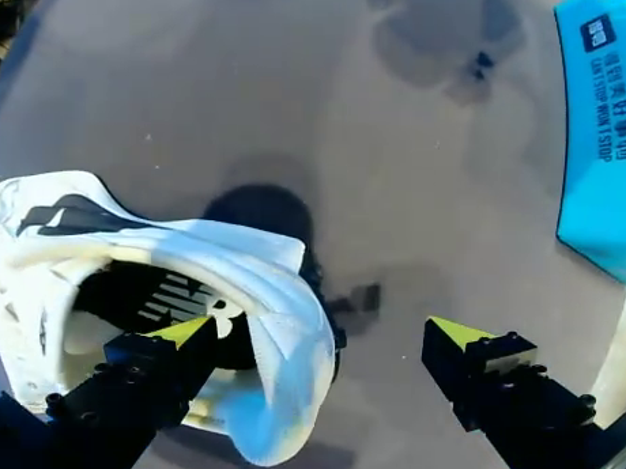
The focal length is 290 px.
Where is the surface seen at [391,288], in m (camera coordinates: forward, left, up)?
(0.191, -0.054, -0.038)

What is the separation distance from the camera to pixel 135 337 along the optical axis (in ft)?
0.24

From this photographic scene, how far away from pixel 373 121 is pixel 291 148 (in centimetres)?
5.9

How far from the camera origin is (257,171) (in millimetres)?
174

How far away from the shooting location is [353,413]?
0.20 metres

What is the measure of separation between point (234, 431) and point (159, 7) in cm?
27.7

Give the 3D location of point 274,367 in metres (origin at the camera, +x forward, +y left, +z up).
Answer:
(0.073, 0.011, -0.037)

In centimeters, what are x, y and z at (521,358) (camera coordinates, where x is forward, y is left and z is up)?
(5.9, -5.8, -3.6)

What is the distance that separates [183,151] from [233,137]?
0.114 feet

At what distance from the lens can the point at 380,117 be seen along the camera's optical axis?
0.18 m

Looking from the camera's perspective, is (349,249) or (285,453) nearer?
(285,453)

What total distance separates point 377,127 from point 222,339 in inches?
6.37

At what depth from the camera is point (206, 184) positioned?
0.559 feet

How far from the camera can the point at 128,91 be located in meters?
0.16

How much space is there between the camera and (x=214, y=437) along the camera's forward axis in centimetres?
18.3

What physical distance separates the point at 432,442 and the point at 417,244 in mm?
207

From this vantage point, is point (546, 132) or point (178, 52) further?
point (546, 132)

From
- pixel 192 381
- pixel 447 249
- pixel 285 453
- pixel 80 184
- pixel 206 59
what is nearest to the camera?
pixel 285 453

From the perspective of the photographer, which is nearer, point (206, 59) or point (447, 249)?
point (206, 59)

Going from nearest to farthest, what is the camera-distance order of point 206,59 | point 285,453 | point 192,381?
point 285,453 → point 192,381 → point 206,59

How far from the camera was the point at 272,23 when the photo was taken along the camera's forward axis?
0.547ft

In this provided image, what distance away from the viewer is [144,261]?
0.09m

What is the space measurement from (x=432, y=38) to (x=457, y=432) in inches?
14.75
